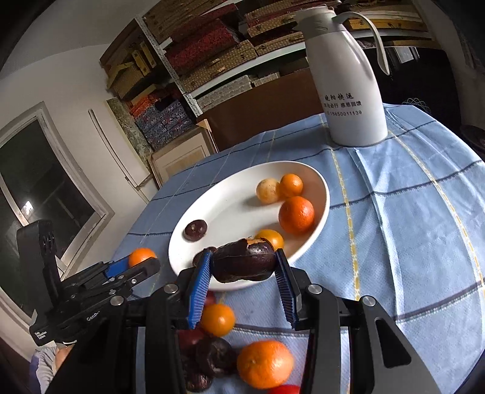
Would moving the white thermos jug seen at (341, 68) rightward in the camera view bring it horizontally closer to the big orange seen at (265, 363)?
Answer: no
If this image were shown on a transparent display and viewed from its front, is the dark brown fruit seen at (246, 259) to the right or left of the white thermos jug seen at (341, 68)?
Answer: left
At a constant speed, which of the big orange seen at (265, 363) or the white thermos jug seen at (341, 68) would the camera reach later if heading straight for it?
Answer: the white thermos jug
